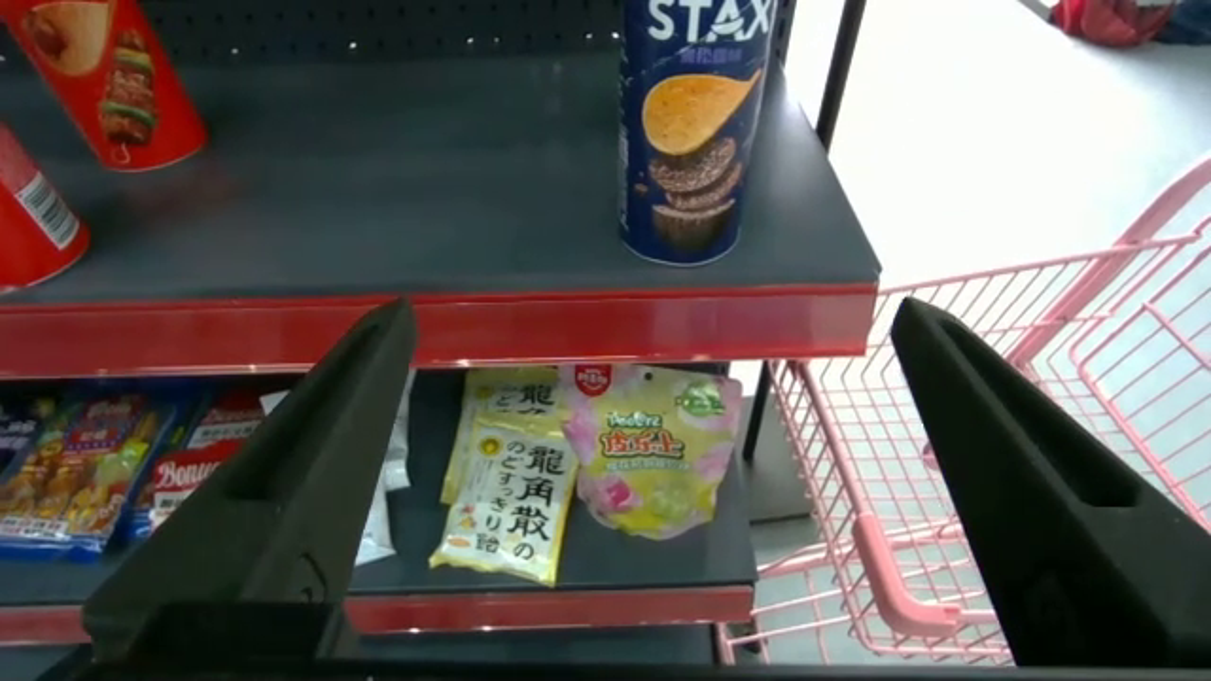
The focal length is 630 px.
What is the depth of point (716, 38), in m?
0.236
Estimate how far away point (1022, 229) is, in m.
1.895
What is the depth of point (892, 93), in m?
2.465
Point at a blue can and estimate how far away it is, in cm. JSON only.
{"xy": [695, 40], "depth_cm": 23.7}
